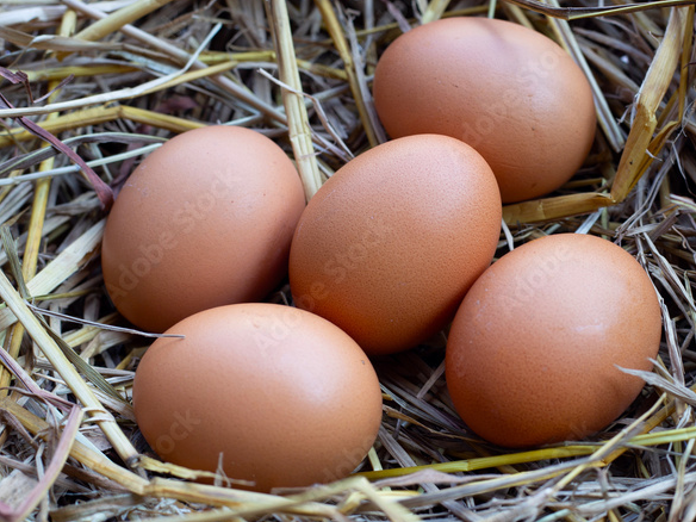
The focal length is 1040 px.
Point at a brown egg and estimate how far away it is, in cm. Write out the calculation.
Location: (260, 397)
Opposite edges: (136, 383), (381, 411)
Apparent size = √((381 − 136)² + (411 − 383)²) = 247 px
Actual size ≈ 5.3 cm
Depth = focal length × actual size ÷ apparent size = 1040 × 5.3 ÷ 247 = 22.3 cm
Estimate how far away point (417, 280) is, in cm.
24.2
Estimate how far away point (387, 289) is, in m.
0.242
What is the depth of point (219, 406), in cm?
22.0
